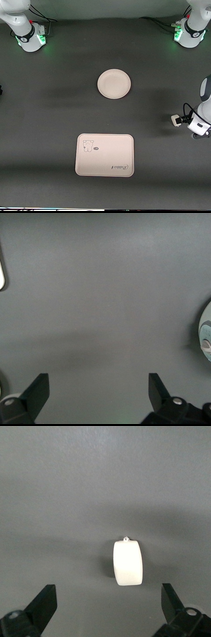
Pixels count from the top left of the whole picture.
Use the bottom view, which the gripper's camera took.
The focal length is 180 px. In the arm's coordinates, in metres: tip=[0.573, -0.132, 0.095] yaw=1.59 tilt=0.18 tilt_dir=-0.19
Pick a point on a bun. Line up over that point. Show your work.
Bun: at (128, 563)
Where the gripper would land: (114, 561)
Gap right in the image: about 0.018 m
Gap up in the image: about -0.002 m
Image right, in the arm's axes = (cos(yaw), sin(yaw)) = (cos(1.59), sin(1.59)) = (-0.019, 1.000)
Image up, in the arm's axes = (-sin(yaw), cos(yaw)) = (-1.000, -0.019)
Move = gap right * image right + gap up * image up = 0.018 * (-0.019, 1.000) + (-0.002) * (-1.000, -0.019) = (0.002, 0.018) m
Target = tip + move = (0.573, -0.132) + (0.002, 0.018) = (0.575, -0.114) m
Length of the move = sqrt(0.002^2 + 0.018^2) = 0.018 m
Lined up already (within 0.02 m)? 0.018 < 0.02, so yes
